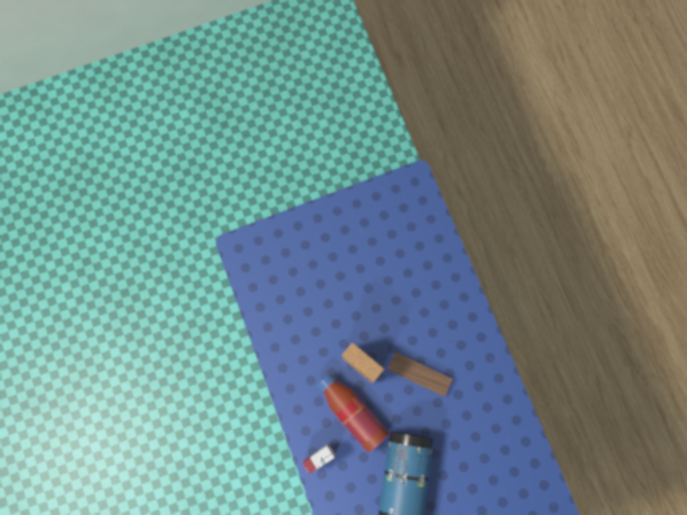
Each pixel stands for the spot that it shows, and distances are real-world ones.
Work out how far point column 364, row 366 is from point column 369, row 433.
113 millimetres
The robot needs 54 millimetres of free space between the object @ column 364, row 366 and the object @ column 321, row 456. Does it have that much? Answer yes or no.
yes
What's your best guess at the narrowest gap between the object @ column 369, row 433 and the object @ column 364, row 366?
28 millimetres
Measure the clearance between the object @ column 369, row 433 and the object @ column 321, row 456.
38 millimetres
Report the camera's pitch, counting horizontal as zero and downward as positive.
79 degrees
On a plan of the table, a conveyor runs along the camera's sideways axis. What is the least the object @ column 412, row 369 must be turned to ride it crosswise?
63 degrees
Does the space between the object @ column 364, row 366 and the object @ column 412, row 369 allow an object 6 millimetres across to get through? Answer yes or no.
yes
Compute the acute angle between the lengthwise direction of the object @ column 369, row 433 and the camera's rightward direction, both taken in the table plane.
49 degrees
